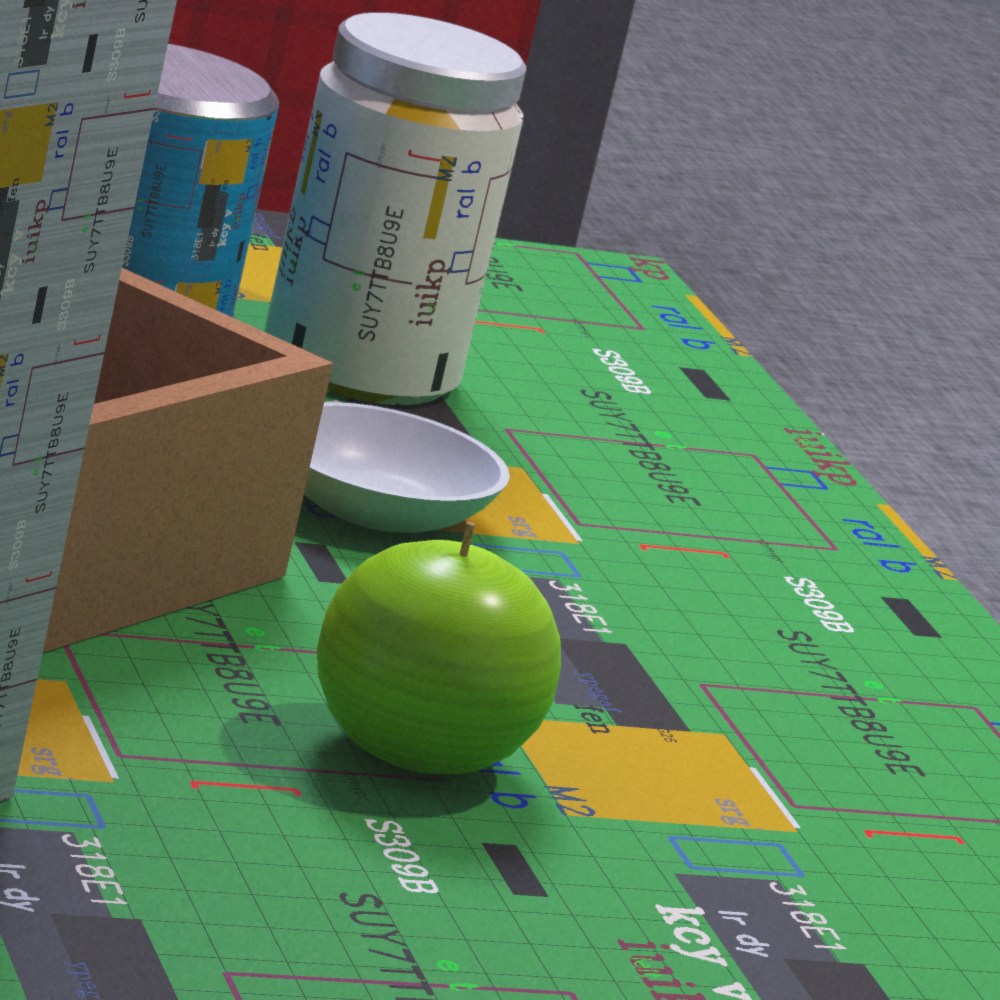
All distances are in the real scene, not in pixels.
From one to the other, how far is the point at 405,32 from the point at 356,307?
0.102 meters

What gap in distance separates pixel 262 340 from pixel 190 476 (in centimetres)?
6.9

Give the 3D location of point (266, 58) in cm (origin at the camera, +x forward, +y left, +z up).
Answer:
(206.5, 10.7, 20.2)

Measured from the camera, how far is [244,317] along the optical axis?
1706 millimetres

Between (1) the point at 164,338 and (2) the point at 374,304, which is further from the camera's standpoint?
(2) the point at 374,304

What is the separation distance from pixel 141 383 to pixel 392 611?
0.193 m

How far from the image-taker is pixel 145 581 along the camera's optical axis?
140.2 centimetres

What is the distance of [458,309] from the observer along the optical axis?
1644 millimetres

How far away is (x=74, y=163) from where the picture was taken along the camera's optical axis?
3.878 feet

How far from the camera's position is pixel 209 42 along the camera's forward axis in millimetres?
2054

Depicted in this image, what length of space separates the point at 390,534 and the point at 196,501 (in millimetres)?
134

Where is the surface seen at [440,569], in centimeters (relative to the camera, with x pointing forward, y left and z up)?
(132.8, 1.7, -2.0)

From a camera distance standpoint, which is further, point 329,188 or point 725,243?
point 725,243

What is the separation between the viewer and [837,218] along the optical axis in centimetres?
544.7

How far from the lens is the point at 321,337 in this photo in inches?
64.47

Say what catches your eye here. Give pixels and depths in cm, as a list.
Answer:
- bowl [399, 470]: 157.0 cm

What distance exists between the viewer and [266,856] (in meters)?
1.274
